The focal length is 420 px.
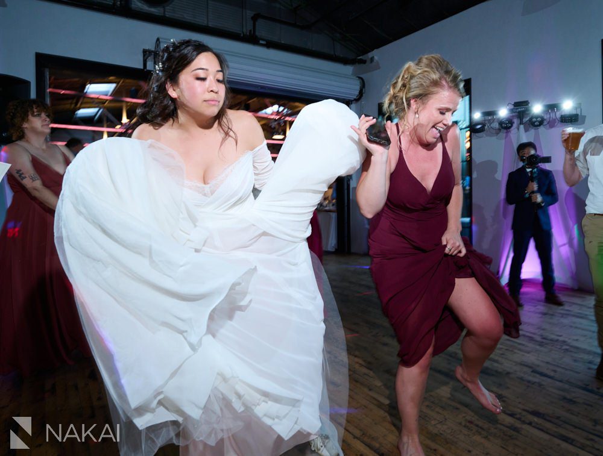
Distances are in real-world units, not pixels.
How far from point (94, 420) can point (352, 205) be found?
708cm

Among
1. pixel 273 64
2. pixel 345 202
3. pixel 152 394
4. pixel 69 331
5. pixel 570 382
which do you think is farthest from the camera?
pixel 345 202

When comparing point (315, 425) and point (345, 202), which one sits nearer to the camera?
point (315, 425)

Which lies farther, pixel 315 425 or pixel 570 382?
pixel 570 382

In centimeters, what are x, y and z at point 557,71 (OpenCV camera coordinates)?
(327, -200, 541)

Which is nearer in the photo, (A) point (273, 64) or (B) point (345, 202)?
(A) point (273, 64)

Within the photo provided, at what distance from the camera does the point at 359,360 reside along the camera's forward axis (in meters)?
2.95

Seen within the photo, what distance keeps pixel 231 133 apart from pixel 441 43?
6.39 metres

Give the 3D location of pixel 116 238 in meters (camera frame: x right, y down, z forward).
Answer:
(-0.54, 0.03, 1.23)

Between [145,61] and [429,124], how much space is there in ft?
17.2

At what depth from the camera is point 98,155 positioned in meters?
1.31

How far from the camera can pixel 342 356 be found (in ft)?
5.44

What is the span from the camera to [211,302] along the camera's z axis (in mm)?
1266

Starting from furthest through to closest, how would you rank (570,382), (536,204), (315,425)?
(536,204)
(570,382)
(315,425)

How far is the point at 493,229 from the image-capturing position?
6.15 m

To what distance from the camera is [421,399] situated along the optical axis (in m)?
1.77

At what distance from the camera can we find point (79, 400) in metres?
2.40

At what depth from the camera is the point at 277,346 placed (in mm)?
1441

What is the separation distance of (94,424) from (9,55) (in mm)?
4814

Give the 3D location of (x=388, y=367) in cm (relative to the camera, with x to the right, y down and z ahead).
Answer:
(58, 92, 279)

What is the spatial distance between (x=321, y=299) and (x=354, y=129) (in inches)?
25.7

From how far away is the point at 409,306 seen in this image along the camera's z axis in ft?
5.84

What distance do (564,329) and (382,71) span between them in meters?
5.93
